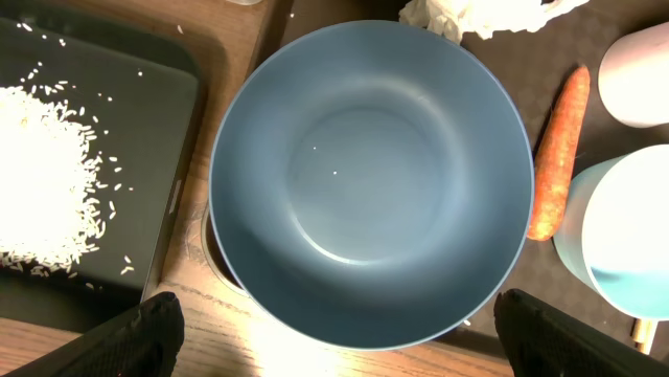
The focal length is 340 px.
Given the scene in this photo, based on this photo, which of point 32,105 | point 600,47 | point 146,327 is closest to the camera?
point 146,327

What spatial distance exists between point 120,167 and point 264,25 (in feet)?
0.469

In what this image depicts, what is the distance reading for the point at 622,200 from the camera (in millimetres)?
273

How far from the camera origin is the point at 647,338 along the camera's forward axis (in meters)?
0.276

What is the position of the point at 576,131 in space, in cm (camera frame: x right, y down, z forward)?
(17.5, -4.2, 24.6)

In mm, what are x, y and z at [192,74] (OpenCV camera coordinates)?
(-102, -81, 238)

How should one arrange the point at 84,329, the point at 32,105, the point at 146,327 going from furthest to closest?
the point at 32,105, the point at 84,329, the point at 146,327

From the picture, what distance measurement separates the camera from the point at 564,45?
0.852ft

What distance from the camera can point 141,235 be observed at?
241 mm

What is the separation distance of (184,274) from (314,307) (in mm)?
100

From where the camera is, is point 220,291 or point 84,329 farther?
point 220,291

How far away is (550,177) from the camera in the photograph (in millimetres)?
243

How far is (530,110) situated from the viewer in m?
0.260

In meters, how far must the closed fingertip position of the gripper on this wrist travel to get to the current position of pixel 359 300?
0.155

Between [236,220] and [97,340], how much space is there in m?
0.157

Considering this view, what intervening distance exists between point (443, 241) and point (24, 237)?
298mm

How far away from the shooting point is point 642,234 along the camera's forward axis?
0.907 feet

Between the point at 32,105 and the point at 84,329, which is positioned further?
the point at 32,105

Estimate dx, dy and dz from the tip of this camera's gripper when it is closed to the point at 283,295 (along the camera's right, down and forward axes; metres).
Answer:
(-0.034, 0.036, 0.128)

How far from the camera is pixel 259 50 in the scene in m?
0.241

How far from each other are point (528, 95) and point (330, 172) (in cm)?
16.3

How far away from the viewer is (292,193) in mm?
248

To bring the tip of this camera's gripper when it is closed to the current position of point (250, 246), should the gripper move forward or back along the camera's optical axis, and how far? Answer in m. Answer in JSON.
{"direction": "forward", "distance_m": 0.130}

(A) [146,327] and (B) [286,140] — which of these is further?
(B) [286,140]

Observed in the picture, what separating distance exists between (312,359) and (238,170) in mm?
154

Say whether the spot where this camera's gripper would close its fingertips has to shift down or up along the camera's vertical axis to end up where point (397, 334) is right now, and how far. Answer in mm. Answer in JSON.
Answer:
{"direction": "down", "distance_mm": 59}

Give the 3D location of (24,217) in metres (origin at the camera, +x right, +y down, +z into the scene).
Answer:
(-0.218, 0.019, 0.234)
